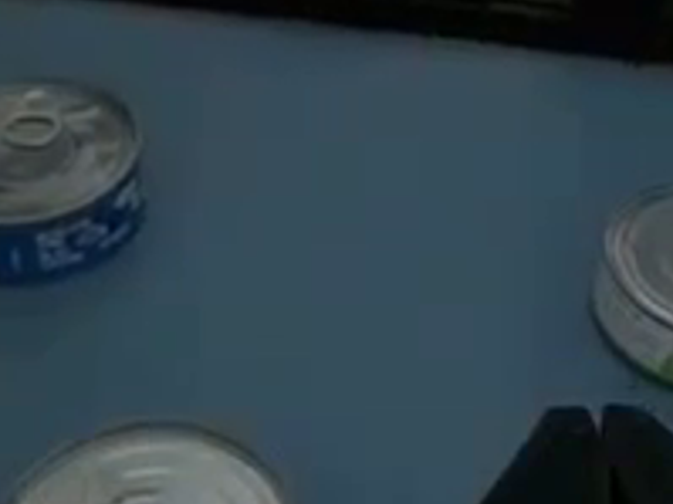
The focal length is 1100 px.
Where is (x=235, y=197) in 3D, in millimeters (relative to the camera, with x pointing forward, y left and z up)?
(458, 39, 22)

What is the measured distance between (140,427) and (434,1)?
288mm

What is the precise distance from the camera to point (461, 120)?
49.9 centimetres

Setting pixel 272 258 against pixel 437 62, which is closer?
pixel 272 258

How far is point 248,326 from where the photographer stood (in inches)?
16.07

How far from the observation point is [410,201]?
1.505 ft

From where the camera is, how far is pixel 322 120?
496 millimetres

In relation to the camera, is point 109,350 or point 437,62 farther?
point 437,62

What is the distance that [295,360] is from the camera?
397mm

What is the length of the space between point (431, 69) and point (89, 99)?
0.539 ft

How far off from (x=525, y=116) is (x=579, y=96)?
0.107 feet

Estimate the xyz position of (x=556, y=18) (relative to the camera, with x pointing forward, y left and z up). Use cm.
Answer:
(53.4, -10.9, 11.5)

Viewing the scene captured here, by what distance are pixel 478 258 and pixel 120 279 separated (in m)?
0.137

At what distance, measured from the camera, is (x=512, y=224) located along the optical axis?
1.476ft

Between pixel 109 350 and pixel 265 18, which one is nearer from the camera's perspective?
pixel 109 350

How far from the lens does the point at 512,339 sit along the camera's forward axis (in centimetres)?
40.6

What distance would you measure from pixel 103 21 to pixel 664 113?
0.888 feet

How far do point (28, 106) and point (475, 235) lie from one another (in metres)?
0.181

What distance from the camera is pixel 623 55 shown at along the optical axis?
1.764ft

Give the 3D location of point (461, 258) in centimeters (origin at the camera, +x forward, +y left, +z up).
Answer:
(43.5, -5.1, -0.3)

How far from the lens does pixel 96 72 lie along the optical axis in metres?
0.514
